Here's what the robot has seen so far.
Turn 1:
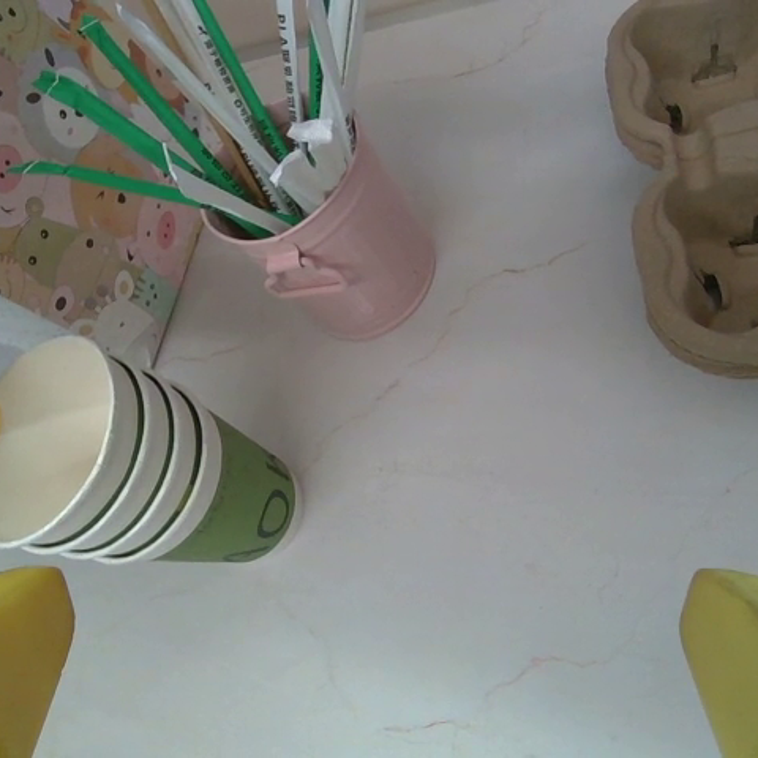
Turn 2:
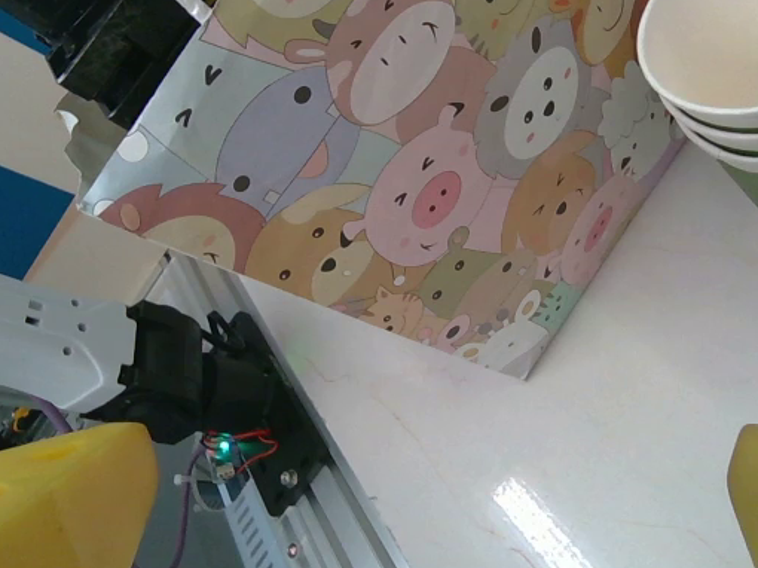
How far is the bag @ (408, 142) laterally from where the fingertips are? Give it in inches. 0.5 inches to the left
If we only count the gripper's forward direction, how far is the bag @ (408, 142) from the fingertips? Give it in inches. 5.7 inches
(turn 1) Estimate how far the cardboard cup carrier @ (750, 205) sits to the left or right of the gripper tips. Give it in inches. 6.7 inches to the right
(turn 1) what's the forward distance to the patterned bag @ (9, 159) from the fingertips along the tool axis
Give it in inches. 11.6 inches
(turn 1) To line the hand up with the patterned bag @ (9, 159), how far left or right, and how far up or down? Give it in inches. 8.2 inches to the left, 1.1 inches up
